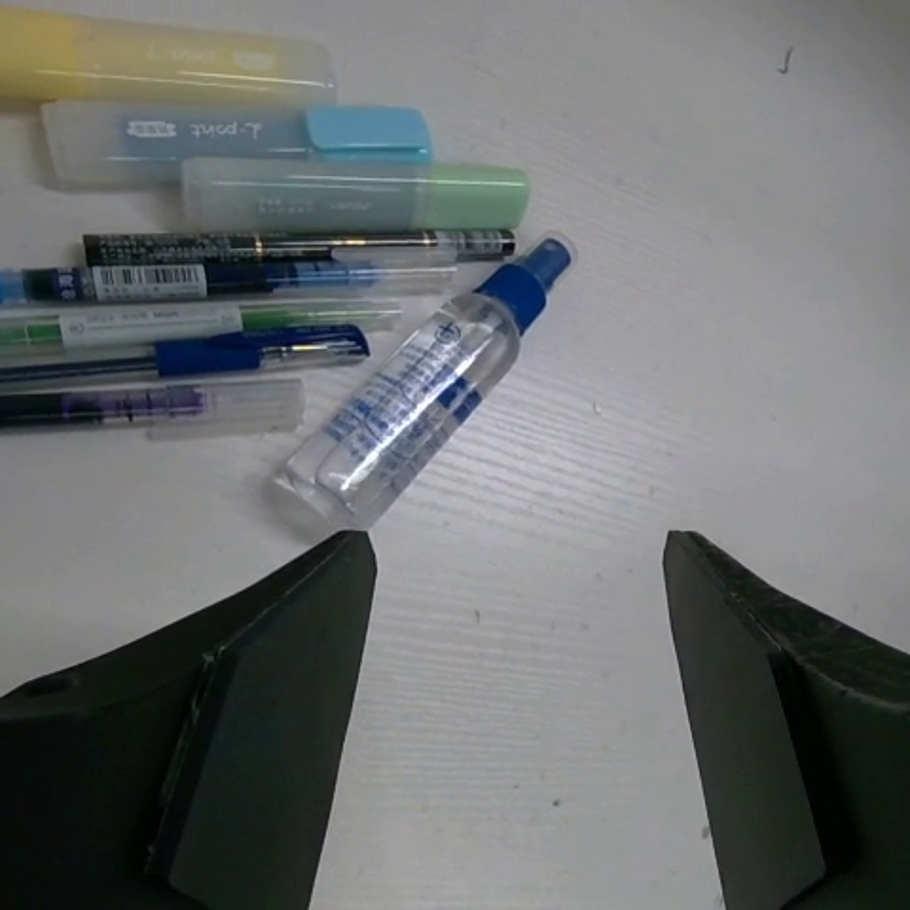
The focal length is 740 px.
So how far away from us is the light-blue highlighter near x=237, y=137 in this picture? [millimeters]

approximately 229 millimetres

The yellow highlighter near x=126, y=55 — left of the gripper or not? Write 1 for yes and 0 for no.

1

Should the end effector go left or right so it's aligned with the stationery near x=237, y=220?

left

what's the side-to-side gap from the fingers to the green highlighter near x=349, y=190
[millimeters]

58 millimetres to the left

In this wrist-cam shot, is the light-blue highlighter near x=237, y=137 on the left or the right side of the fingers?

left

